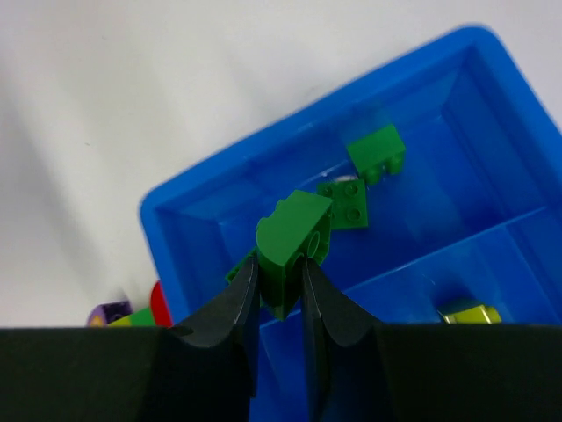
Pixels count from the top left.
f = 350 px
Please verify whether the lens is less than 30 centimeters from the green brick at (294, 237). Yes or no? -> yes
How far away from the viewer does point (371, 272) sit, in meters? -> roughly 0.230 meters
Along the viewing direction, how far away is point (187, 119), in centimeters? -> roughly 28.5 centimeters
